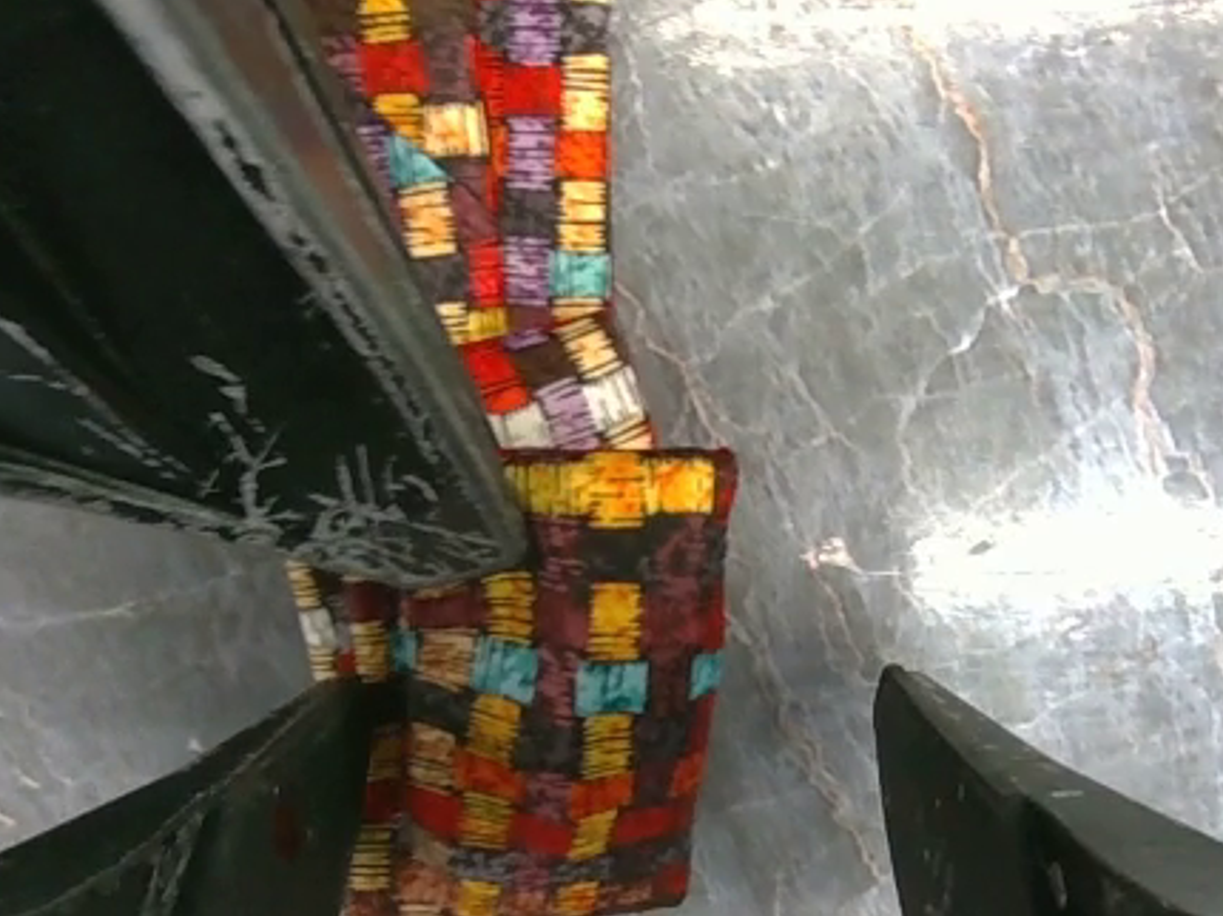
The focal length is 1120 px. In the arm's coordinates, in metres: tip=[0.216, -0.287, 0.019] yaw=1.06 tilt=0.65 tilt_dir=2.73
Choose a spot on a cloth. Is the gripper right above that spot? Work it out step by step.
Cloth: at (538, 698)
Where the gripper would land: (621, 701)
Error right in the image ≈ -0.007 m
Error up in the image ≈ 0.010 m
Image right, in the arm's axes = (cos(yaw), sin(yaw)) = (cos(1.06), sin(1.06)) = (0.489, 0.872)
Image up, in the arm's axes = (-sin(yaw), cos(yaw)) = (-0.872, 0.489)
Move = error right * image right + error up * image up = -0.007 * (0.489, 0.872) + 0.010 * (-0.872, 0.489) = (-0.012, -0.001) m
New position = tip + move = (0.216, -0.287) + (-0.012, -0.001) = (0.204, -0.288) m
Length of the move = sqrt((-0.012)^2 + (-0.001)^2) = 0.012 m
Lined up (within 0.02 m)? 0.012 < 0.02, so yes
